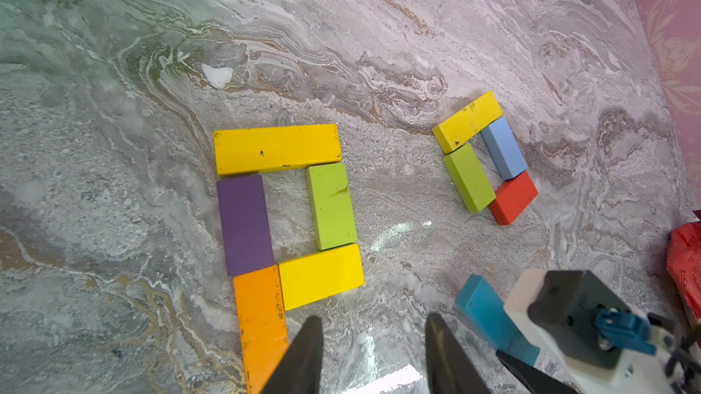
1. Figure out whether the yellow block located at (x=263, y=149) lies left or right of the hand. Answer in a sentence.
Measured against the claw, the yellow block located at (x=263, y=149) lies left.
2. Is the adjoining red block located at (x=518, y=192) left or right of the gripper, and by how much, in cm? Answer in a sentence.
The side-to-side move that centers the gripper on the adjoining red block located at (x=518, y=192) is 15.4 centimeters to the right.
3. Vertical offset of the yellow block located at (x=263, y=149) w.r.t. gripper axis, gripper frame. (Unit: cm) Answer in a sentence.
To bring the jaws onto the yellow block located at (x=263, y=149) vertically in the wrist view, the gripper should travel 0.3 centimeters up.
